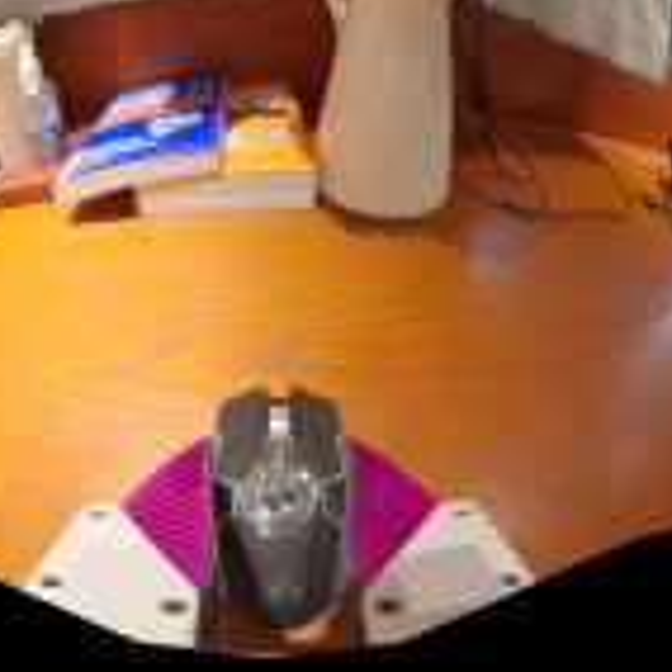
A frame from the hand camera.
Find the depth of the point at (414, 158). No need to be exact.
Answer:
Roughly 30 centimeters.
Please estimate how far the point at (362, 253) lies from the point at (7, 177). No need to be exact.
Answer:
Roughly 38 centimeters.
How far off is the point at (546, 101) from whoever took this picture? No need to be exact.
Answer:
Roughly 49 centimeters.
